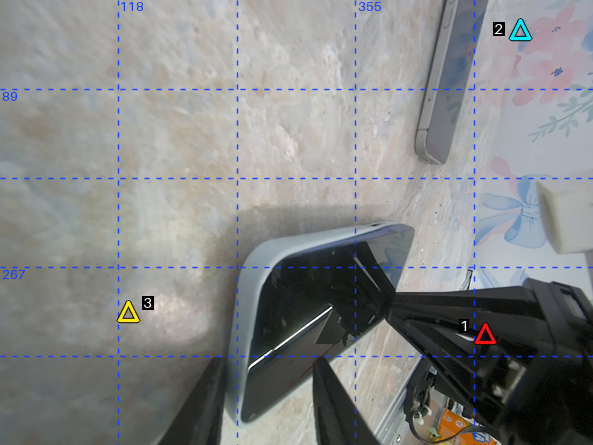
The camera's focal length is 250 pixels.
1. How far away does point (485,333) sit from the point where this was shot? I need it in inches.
6 inches
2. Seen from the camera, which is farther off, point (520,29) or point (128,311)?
Point (520,29)
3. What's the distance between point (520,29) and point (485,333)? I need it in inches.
20 inches
